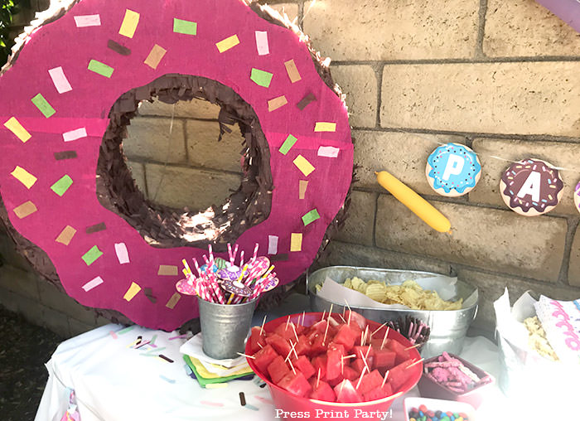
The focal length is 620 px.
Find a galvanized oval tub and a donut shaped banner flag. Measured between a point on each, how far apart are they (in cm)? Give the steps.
Galvanized oval tub: pixel (434, 319), depth ≈ 121.0 cm
Donut shaped banner flag: pixel (531, 187), depth ≈ 125.8 cm
Difference across the image ≈ 33.4 cm
Depth difference = 125.8 - 121.0 = 4.8 cm
Distance = sqrt(difference across the image^2 + depth difference^2) = sqrt(33.4^2 + 4.8^2) = 33.7 cm
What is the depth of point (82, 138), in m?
1.238
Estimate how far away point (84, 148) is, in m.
1.243
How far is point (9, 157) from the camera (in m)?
1.204
